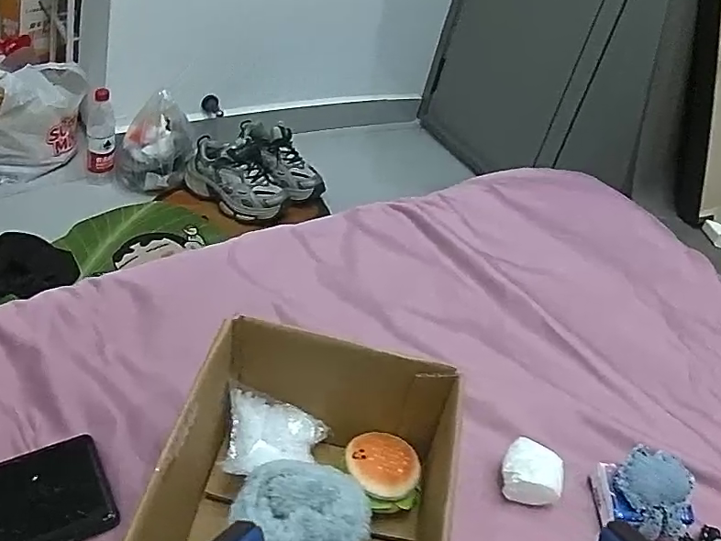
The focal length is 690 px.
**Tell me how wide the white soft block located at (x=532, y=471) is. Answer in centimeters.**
roughly 4.7 centimeters

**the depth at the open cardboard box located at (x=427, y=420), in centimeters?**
roughly 45.5 centimeters

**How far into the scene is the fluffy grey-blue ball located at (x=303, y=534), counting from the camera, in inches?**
roughly 13.8 inches

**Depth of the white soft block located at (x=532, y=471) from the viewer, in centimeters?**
roughly 47.5 centimeters

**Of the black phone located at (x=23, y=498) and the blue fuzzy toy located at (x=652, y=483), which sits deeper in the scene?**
the blue fuzzy toy

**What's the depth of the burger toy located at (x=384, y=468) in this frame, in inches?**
roughly 17.1 inches

